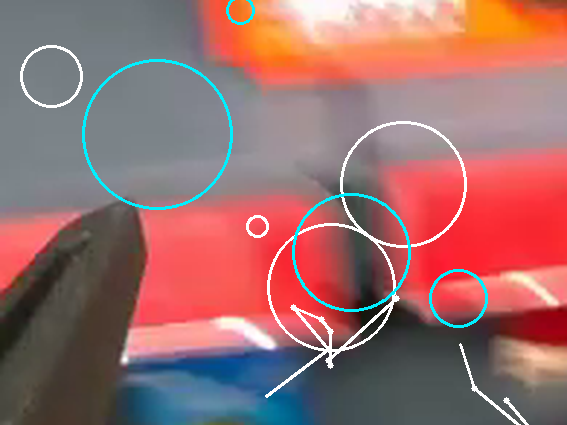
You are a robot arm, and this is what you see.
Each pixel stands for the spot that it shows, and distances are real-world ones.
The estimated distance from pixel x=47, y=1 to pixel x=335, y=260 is 13.5 cm.
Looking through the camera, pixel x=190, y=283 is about 27.4 cm away.
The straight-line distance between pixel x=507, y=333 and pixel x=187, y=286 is 37.7 cm.
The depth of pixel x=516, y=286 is 27.4 cm.
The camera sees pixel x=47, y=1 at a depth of 33.0 cm.
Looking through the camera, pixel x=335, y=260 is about 27.1 cm away.
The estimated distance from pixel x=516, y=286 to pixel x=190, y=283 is 9.4 cm.
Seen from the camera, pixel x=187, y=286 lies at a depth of 27.5 cm.
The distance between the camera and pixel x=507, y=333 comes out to 60.5 cm.
